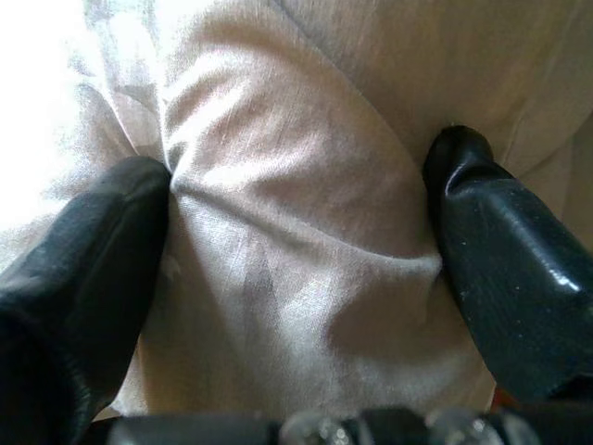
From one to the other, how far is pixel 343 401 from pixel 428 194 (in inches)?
1.97

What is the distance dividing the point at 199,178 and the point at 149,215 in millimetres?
13

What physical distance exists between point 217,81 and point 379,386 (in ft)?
0.242

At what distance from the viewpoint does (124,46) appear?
0.275 ft

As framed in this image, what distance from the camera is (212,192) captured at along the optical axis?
78 mm

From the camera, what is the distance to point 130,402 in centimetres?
8.3

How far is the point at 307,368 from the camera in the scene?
0.257 feet

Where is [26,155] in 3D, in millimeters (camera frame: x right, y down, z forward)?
(-67, -16, 91)

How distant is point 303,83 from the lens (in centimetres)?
7.2

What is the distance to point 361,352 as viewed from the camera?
0.261 ft

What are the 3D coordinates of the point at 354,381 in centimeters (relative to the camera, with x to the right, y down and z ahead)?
(1.3, 3.6, 8.0)

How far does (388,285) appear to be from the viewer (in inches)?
3.03

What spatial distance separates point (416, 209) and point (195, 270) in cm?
5.2

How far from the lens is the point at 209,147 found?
7.7 centimetres

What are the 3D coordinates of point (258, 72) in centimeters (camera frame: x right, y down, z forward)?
(-0.7, -2.8, 7.2)

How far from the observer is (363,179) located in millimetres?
76

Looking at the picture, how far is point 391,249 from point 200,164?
45 mm
